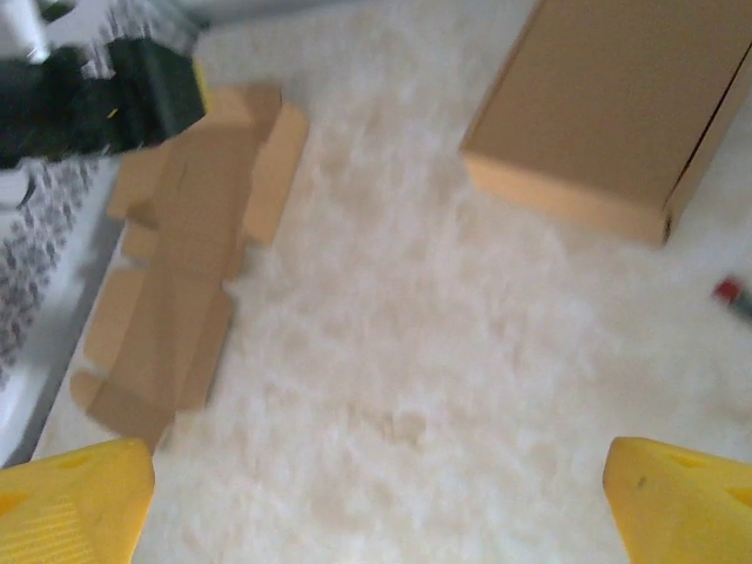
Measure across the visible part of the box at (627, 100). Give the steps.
Real size ≈ 15.7 cm
Edges: (517, 43), (717, 148)
Size in the image = √((717 - 517)² + (148 - 43)²) = 226 px
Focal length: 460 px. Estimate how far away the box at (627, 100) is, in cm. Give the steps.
Distance from the camera = focal length × real size / size in the image = 460 × 15.7 / 226 = 32.0 cm
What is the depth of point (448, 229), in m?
0.397
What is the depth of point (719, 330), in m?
0.283
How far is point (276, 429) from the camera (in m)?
0.431
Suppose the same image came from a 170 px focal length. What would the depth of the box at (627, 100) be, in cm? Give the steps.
Distance from the camera = focal length × real size / size in the image = 170 × 15.7 / 226 = 11.8 cm
